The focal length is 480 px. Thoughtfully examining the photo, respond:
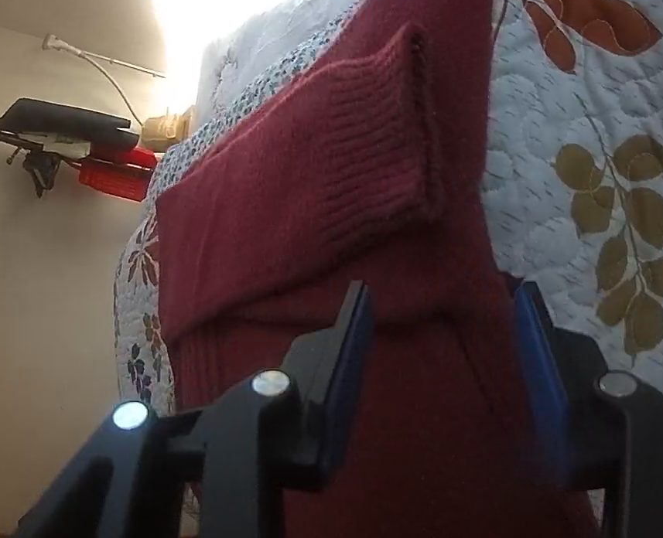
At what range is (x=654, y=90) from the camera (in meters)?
0.167

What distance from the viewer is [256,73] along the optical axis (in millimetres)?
1050

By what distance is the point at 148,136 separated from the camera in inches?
100.44

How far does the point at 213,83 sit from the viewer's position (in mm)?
1342

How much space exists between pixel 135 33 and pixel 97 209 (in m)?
1.020

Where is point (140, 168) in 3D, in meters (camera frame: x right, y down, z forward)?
(-1.049, -0.493, 2.393)

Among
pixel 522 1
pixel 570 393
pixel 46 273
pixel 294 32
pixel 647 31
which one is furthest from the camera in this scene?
pixel 46 273

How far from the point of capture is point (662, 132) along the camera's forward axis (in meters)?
0.169

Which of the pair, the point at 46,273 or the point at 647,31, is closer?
the point at 647,31

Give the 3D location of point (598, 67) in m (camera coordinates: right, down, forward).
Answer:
(0.124, -0.093, 0.184)

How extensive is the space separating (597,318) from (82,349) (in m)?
2.668

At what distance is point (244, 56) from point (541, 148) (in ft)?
3.668

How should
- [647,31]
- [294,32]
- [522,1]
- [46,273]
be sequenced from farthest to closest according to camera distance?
1. [46,273]
2. [294,32]
3. [522,1]
4. [647,31]

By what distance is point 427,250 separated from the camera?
19.8cm

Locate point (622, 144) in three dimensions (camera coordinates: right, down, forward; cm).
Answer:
(13.2, -5.5, 18.3)

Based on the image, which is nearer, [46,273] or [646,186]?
[646,186]

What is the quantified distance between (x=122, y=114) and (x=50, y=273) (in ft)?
3.327

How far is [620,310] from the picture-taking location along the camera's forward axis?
0.621 feet

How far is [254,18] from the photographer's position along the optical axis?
3.747 feet

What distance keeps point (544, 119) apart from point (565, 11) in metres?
0.060

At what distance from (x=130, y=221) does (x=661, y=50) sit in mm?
2767

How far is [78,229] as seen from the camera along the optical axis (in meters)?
2.408

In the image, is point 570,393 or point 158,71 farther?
point 158,71
